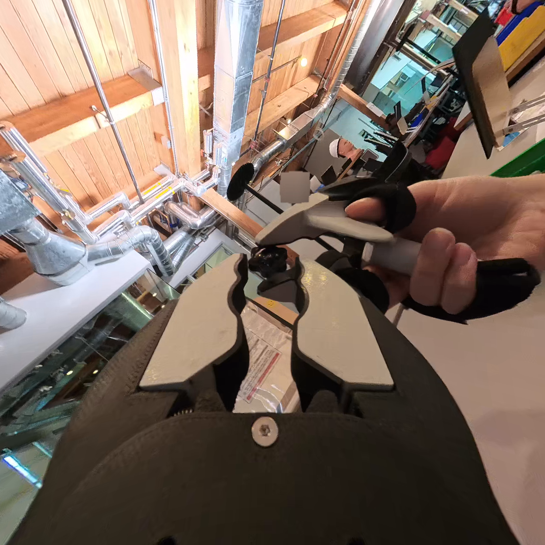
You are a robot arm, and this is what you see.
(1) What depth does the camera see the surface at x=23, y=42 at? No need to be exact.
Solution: 1.60 m.
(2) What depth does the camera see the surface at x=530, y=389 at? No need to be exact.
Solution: 0.27 m.
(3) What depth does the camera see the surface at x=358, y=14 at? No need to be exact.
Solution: 4.34 m.
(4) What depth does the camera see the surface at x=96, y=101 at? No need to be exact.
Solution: 2.05 m.
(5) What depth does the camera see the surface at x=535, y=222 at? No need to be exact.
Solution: 0.13 m.
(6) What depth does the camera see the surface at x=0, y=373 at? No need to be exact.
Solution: 2.10 m.
